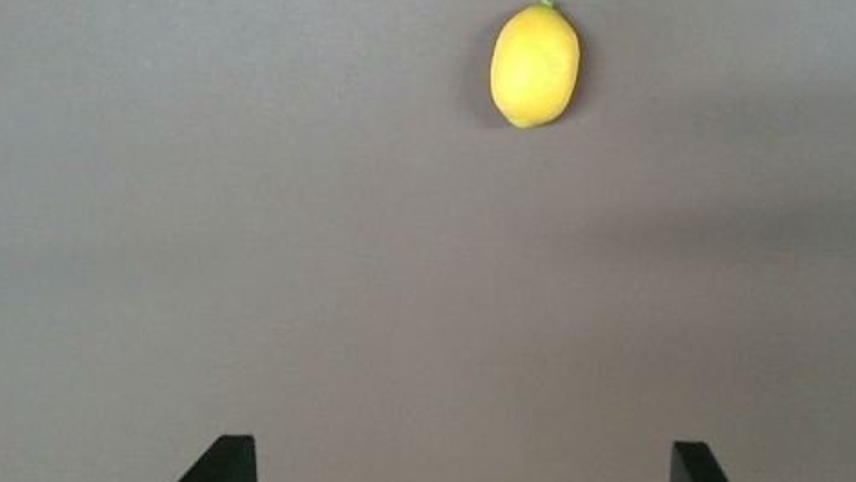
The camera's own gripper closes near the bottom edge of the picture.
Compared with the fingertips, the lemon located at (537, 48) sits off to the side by 29 millimeters right.
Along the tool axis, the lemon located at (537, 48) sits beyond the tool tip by 342 millimeters.
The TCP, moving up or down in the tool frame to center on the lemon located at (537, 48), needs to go 146 millimeters up.
